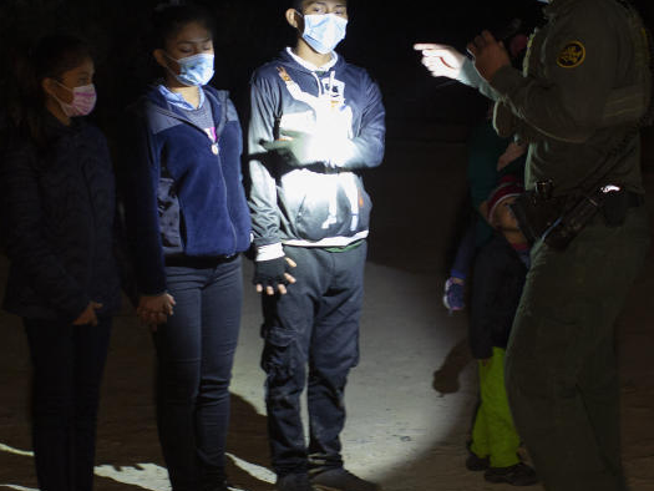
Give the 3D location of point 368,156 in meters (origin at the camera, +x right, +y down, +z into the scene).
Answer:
(0.17, -0.37, 5.22)

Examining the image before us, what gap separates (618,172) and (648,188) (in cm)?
1150

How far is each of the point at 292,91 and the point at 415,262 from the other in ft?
20.3

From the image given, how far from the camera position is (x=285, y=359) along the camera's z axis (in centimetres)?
522

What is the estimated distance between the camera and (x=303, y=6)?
524 cm

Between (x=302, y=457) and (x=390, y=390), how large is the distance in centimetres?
205

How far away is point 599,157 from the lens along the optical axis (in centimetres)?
429

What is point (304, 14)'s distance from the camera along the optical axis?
522 centimetres

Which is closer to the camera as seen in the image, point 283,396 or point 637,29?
point 637,29

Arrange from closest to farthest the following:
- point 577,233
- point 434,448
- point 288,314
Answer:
point 577,233
point 288,314
point 434,448

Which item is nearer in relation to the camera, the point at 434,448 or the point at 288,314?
the point at 288,314

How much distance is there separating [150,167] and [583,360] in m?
1.70

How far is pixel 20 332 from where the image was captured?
28.6ft

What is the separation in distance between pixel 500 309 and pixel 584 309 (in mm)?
1092

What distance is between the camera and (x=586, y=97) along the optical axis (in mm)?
4147

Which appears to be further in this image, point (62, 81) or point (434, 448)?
point (434, 448)

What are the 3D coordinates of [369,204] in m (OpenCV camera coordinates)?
(0.18, -0.18, 5.48)

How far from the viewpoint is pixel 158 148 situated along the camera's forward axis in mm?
4696

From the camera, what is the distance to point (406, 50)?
38.0 m

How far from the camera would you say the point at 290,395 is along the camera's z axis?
523 centimetres

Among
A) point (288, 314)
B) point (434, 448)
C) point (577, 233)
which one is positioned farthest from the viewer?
point (434, 448)

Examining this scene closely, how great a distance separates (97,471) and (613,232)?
2.85m

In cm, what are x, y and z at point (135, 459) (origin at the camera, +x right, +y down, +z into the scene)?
(-95, 106, 615)
